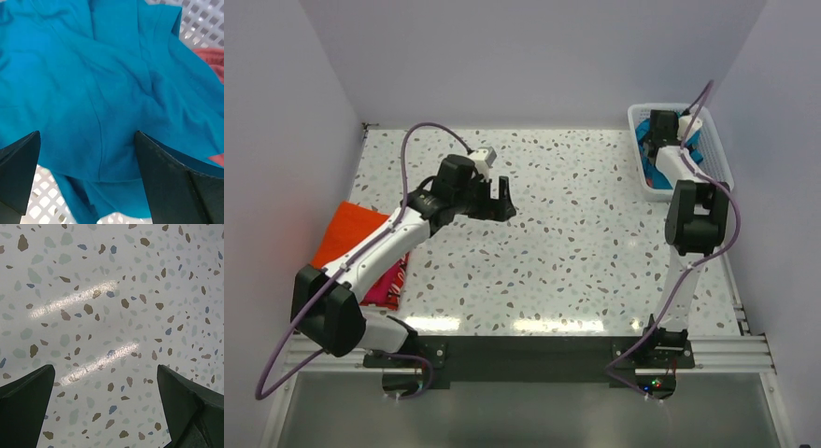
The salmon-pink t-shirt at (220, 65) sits 153 millimetres from the gripper's fingertips.
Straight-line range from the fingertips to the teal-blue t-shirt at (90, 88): 50 millimetres.
